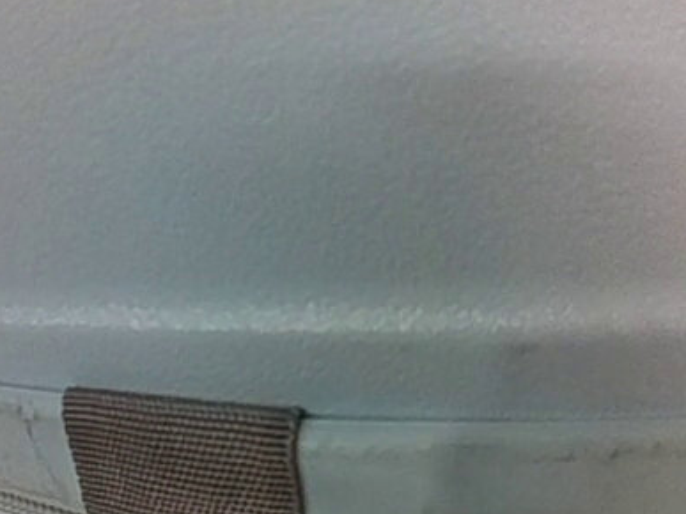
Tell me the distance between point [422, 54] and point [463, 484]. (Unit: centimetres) ~4.3 cm
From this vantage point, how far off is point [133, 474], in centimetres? Maybe 6.6 cm.
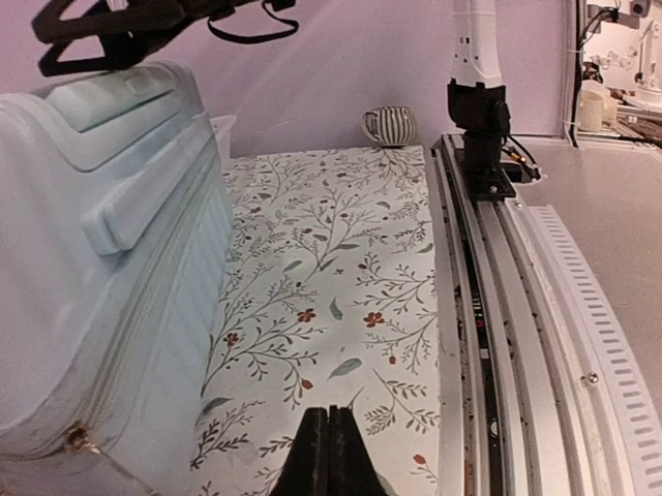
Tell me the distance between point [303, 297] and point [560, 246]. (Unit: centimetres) ~29.6 cm
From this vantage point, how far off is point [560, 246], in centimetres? Maybe 34.7 cm.
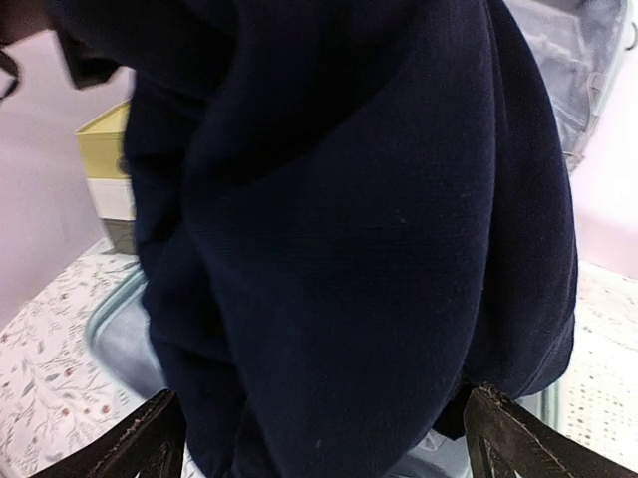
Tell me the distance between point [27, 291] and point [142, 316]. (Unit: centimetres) ~34.4 cm
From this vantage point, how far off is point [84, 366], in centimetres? Maybe 33.4 cm.
